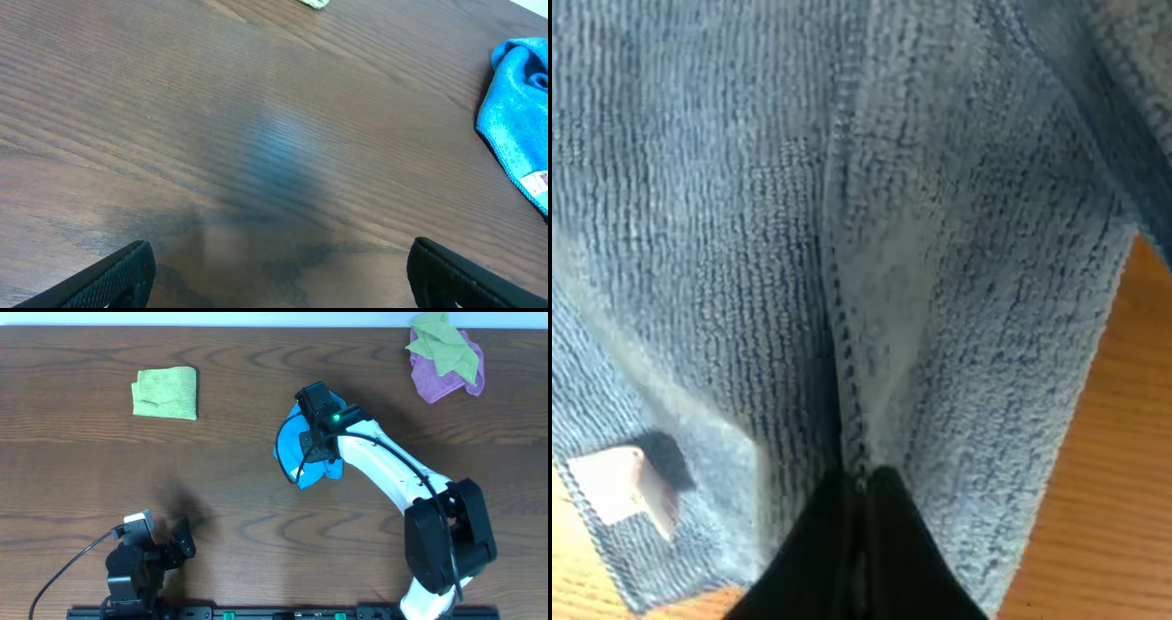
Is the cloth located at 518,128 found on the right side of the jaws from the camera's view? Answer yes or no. Yes
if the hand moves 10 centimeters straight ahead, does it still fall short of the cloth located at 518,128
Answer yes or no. Yes
